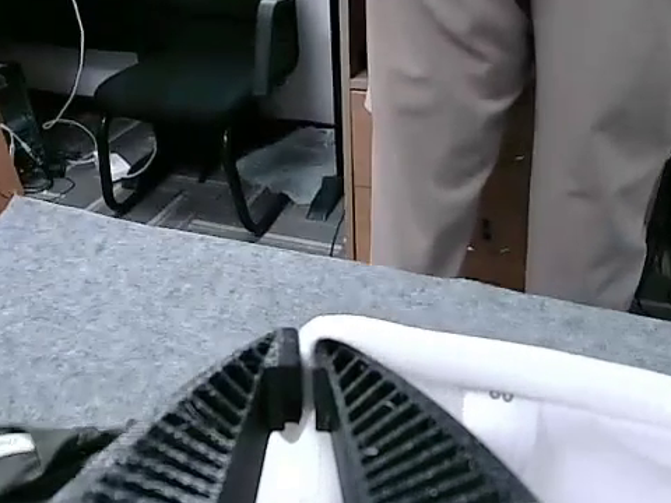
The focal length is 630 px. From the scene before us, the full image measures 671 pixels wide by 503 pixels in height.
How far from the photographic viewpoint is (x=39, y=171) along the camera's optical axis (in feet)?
6.34

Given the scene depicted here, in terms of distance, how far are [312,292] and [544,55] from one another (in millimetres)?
349

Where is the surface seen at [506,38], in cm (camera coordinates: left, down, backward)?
(-15.9, -19.8, -59.0)

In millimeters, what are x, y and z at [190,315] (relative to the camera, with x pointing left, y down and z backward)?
(92, 41, -406)

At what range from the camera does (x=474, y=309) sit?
38.4cm

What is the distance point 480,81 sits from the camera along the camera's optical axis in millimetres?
612

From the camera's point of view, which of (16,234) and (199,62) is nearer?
(16,234)

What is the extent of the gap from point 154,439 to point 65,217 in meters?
0.48

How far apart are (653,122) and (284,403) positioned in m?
0.58

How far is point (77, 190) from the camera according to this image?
1.82m

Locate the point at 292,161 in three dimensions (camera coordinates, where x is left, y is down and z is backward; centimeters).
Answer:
(12.5, -26.5, -185.9)

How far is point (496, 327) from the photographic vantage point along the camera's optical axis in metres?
0.37

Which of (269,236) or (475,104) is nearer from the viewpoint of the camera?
(475,104)

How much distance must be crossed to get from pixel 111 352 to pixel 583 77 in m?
0.46

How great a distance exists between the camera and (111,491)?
0.273ft

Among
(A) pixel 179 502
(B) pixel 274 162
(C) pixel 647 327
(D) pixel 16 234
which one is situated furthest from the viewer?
(B) pixel 274 162

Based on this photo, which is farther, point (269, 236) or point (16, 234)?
point (269, 236)

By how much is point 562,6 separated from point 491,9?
60mm

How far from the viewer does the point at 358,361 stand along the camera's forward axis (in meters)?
0.11

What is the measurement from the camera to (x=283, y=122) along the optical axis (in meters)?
1.99

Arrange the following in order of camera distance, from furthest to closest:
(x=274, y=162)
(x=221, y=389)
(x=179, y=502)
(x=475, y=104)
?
(x=274, y=162), (x=475, y=104), (x=221, y=389), (x=179, y=502)

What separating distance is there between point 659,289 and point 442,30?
0.96 meters

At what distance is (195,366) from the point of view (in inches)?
14.51
